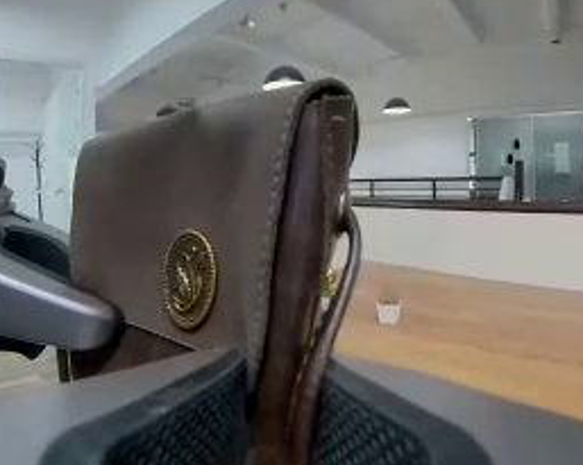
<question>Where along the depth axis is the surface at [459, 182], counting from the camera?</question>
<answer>approx. 6.12 meters</answer>
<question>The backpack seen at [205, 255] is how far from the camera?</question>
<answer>approx. 0.12 meters</answer>
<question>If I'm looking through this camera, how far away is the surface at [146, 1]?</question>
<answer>approx. 2.43 meters</answer>
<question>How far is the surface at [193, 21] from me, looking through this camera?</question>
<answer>approx. 1.99 meters</answer>
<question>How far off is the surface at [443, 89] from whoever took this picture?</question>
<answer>approx. 5.63 meters</answer>
